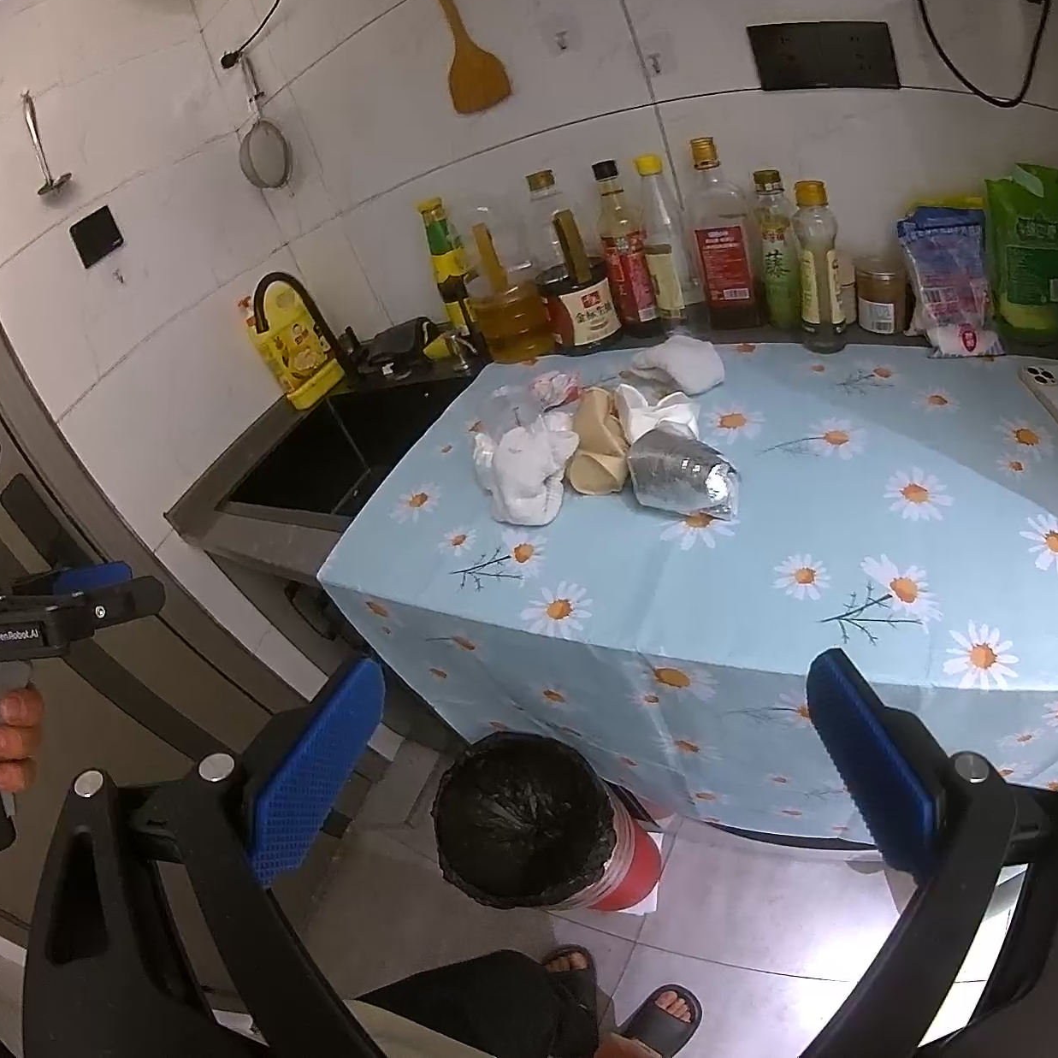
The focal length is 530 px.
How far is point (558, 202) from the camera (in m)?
0.582
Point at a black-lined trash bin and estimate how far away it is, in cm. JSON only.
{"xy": [525, 819], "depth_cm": 69.5}
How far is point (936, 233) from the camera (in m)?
0.439
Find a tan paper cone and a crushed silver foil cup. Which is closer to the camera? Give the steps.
Tan paper cone: at (598, 452), depth ≈ 44.5 cm
Crushed silver foil cup: at (683, 477), depth ≈ 38.6 cm
Comparison: 38.6 < 44.5
Closer: crushed silver foil cup
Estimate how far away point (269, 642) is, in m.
0.923
